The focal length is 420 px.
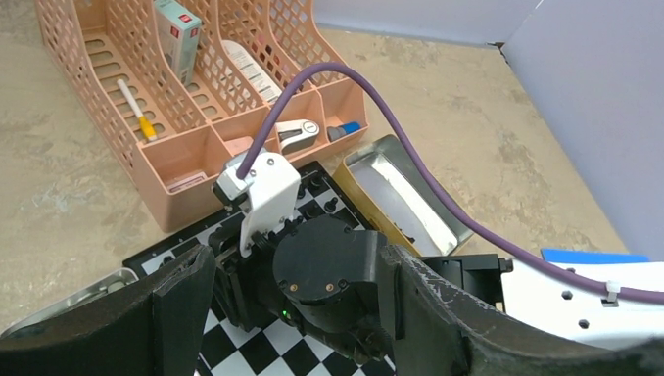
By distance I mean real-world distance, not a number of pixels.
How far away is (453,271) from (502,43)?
925 millimetres

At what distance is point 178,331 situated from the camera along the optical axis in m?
0.108

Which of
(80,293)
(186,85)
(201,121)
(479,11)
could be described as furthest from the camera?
(479,11)

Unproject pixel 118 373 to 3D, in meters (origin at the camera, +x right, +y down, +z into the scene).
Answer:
(-0.039, 0.034, 0.076)

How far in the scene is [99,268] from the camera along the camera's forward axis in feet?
1.408

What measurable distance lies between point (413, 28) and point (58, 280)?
79.6cm

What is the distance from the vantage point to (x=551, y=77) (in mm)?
939

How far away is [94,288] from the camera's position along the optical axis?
1.293 feet

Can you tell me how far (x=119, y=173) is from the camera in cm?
48.9

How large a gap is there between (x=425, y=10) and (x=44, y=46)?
686 millimetres

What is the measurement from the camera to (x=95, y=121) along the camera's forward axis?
0.504 meters

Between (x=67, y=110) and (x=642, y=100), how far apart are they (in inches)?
37.09

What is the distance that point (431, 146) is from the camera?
0.720 metres

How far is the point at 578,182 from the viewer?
0.821 metres

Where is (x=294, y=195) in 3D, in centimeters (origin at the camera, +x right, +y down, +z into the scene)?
(-3.1, 0.6, 34.0)

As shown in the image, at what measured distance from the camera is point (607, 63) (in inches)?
32.59

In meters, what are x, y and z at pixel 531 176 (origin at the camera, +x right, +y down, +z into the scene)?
(0.366, -0.021, 0.777)

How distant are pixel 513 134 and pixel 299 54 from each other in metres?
0.452

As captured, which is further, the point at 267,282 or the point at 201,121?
the point at 201,121

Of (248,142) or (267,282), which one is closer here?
(267,282)

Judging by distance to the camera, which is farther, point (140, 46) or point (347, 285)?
point (140, 46)

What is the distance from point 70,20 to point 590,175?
3.078 ft

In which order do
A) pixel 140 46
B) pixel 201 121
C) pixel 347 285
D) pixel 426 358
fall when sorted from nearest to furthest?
pixel 426 358 < pixel 347 285 < pixel 201 121 < pixel 140 46
